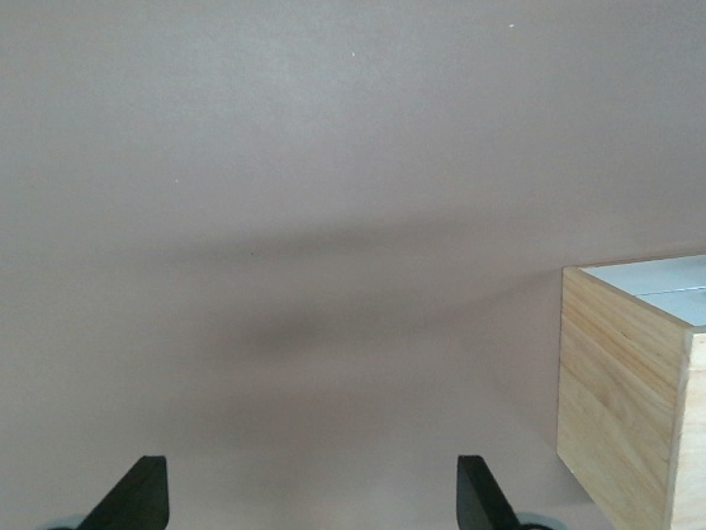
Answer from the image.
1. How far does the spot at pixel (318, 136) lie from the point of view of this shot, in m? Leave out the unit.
0.509
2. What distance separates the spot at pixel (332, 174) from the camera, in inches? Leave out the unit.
20.5
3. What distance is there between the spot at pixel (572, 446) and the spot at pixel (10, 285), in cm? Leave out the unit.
67.1
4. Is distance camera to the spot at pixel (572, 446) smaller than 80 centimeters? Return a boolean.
True
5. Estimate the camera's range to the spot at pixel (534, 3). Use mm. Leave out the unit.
494
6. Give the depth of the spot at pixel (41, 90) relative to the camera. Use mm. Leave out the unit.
475
